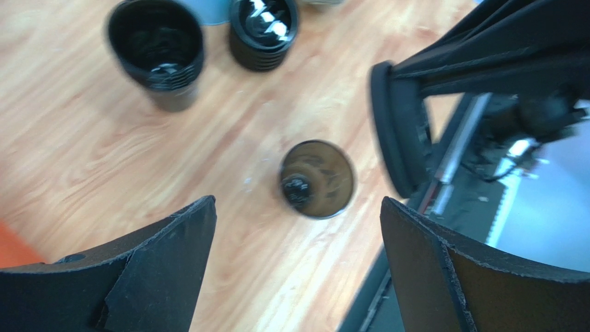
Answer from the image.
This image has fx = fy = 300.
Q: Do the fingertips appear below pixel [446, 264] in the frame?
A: No
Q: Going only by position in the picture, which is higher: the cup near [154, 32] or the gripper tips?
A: The cup near [154, 32]
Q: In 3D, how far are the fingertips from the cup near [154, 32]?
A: Approx. 29.4 cm
